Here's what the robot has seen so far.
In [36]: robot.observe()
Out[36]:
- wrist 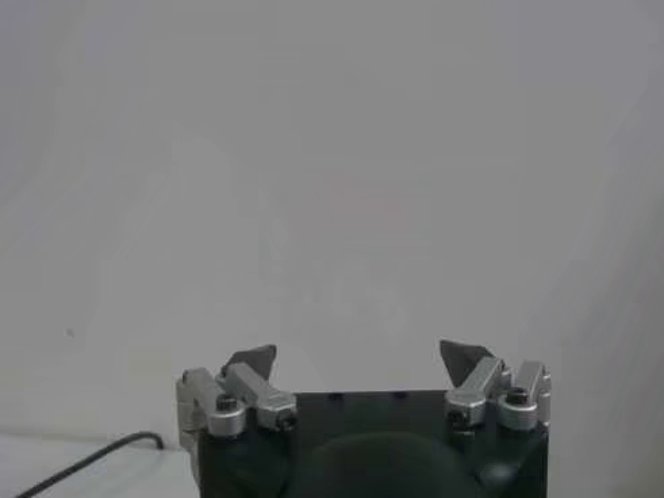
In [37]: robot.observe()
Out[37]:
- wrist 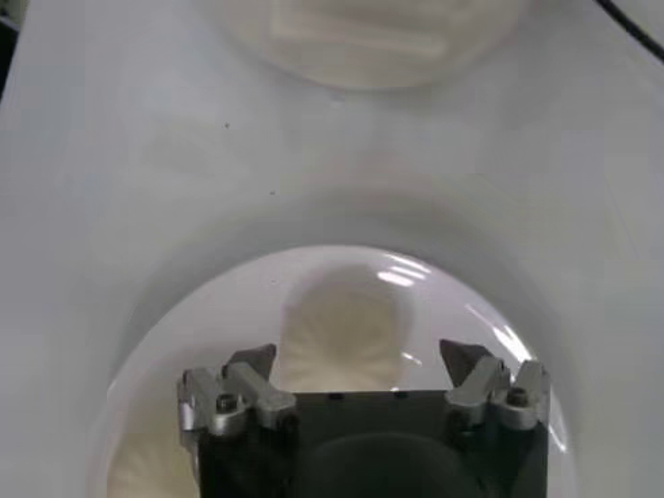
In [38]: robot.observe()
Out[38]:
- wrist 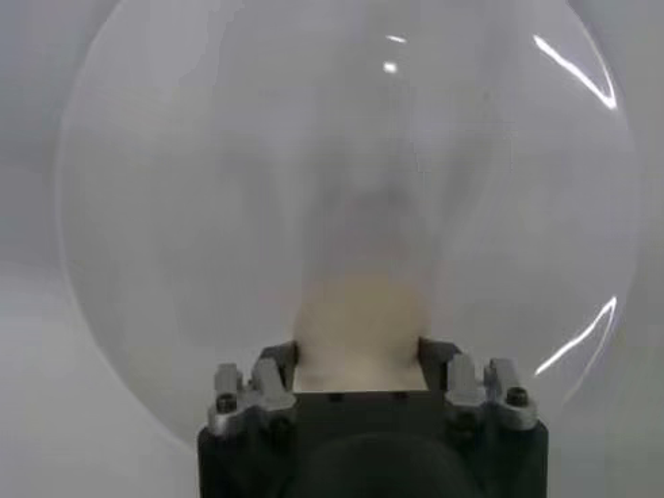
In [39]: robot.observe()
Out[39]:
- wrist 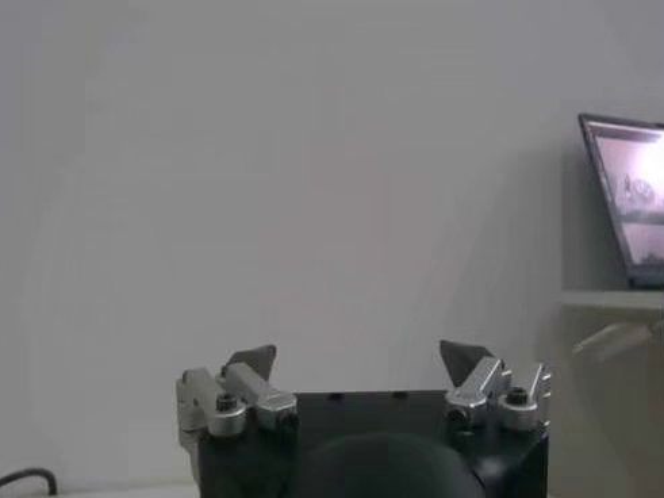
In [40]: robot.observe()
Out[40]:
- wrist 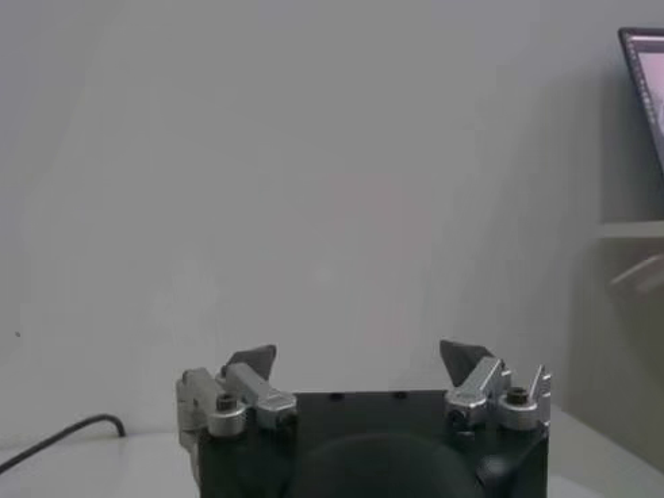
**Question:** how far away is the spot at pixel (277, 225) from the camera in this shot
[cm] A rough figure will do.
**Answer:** Approx. 57 cm

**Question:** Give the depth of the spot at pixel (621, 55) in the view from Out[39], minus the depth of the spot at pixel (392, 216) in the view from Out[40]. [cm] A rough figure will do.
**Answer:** 14 cm

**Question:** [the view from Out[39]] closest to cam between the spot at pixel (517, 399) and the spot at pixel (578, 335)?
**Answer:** The spot at pixel (517, 399)

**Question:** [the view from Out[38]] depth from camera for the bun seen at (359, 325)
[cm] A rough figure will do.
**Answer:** Approx. 23 cm

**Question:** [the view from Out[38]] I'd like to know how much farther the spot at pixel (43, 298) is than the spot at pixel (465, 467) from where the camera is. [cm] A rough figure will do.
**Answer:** Approx. 12 cm

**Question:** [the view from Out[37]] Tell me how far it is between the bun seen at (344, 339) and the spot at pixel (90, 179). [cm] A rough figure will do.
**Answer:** Approx. 21 cm

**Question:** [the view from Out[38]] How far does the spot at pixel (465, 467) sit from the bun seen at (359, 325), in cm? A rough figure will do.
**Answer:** Approx. 11 cm

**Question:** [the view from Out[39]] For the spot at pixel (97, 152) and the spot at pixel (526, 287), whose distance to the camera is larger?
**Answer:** The spot at pixel (526, 287)

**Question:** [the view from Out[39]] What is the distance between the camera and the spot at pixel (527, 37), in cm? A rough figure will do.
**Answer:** Approx. 69 cm

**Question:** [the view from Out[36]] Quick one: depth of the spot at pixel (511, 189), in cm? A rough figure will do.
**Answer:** Approx. 48 cm

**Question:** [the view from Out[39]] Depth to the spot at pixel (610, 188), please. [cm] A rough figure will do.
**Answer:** Approx. 62 cm

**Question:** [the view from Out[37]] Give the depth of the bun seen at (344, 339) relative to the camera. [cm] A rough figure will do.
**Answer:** Approx. 30 cm

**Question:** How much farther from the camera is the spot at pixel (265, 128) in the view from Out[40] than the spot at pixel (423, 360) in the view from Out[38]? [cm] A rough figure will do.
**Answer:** 34 cm

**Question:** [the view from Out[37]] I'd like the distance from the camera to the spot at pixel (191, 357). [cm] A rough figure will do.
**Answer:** Approx. 29 cm

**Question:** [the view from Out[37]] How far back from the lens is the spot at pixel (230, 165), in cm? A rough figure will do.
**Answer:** Approx. 33 cm

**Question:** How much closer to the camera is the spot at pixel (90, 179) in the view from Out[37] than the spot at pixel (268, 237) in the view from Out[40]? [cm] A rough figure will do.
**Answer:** 25 cm

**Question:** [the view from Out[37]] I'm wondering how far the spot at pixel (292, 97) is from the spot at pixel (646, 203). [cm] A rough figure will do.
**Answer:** Approx. 28 cm

